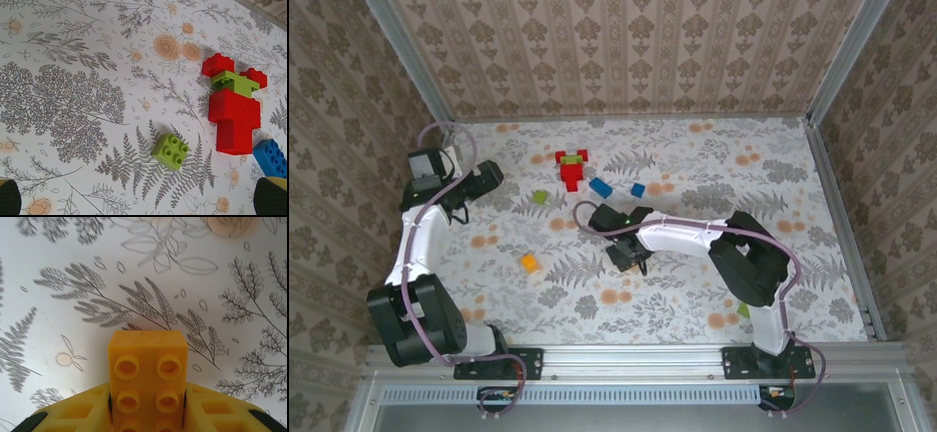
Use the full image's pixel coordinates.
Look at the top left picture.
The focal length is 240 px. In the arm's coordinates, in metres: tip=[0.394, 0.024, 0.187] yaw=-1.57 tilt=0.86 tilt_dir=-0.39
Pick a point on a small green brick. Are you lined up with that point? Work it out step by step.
Small green brick: at (170, 150)
Where the gripper would land if lowered vertically: (67, 185)
Error right in the image ≈ 0.108 m
Error up in the image ≈ 0.036 m
Image right, in the arm's axes = (cos(yaw), sin(yaw)) = (cos(-1.57), sin(-1.57)) = (0.001, -1.000)
Image up, in the arm's axes = (-sin(yaw), cos(yaw)) = (1.000, 0.001)
Move = error right × image right + error up × image up = 0.108 × (0.001, -1.000) + 0.036 × (1.000, 0.001) = (0.036, -0.108) m
Target = tip + move = (0.394, 0.024) + (0.036, -0.108) = (0.430, -0.084) m
Distance to move = √(0.036² + (-0.108)²) = 0.114 m
Lined up (within 0.02 m)? 0.114 ≥ 0.02, so no
